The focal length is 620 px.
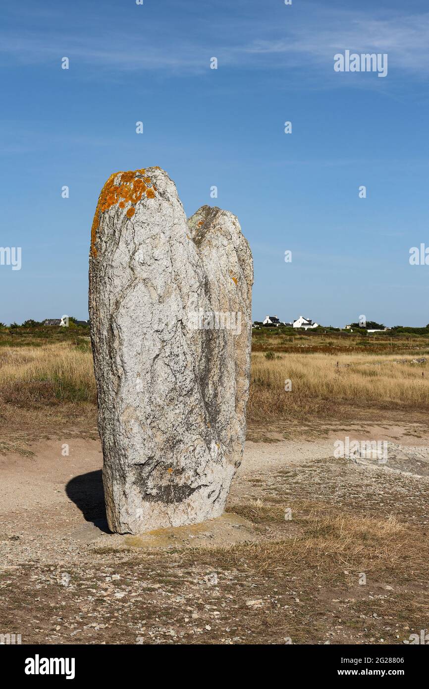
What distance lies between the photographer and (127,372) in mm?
6309

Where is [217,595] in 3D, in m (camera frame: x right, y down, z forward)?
(0.03, 2.12, 5.25)

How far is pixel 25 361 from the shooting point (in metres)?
20.7

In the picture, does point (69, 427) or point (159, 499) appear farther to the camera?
point (69, 427)

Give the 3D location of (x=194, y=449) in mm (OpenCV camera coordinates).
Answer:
(-221, 1154, 6820)

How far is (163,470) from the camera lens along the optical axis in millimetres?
6625

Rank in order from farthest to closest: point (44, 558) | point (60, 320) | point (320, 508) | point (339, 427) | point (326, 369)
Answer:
1. point (60, 320)
2. point (326, 369)
3. point (339, 427)
4. point (320, 508)
5. point (44, 558)

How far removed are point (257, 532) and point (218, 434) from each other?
120 centimetres

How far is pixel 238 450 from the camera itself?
7816 millimetres

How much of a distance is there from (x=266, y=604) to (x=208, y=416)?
96.5 inches

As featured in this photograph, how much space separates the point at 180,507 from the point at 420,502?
4224 millimetres

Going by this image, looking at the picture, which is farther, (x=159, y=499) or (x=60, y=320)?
(x=60, y=320)

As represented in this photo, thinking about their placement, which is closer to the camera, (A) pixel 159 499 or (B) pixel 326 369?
(A) pixel 159 499

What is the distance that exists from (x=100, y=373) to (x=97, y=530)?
6.23 feet

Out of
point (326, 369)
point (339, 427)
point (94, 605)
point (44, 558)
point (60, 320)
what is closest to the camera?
point (94, 605)

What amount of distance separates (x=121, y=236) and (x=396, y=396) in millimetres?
15383

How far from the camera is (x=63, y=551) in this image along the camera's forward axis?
632 centimetres

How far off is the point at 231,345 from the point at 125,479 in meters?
2.16

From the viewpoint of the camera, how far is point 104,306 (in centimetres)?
642

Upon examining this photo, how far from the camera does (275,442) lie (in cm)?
1363

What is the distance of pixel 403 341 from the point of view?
59.8 metres

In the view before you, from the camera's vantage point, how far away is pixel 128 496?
6465mm

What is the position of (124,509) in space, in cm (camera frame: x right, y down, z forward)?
(-94, 173, 649)
